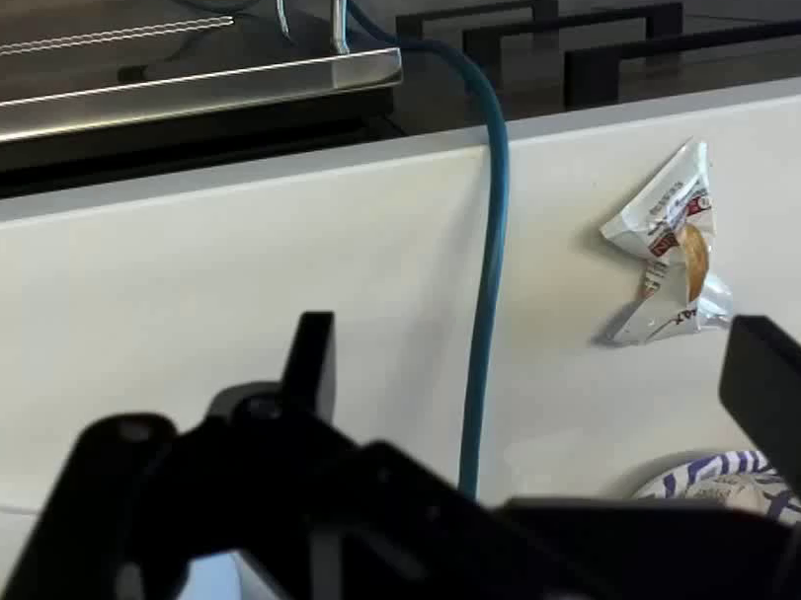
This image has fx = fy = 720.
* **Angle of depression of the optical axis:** 63°
